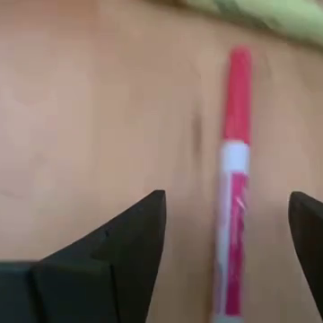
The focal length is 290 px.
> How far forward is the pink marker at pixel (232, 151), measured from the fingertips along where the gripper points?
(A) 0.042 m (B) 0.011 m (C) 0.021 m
C
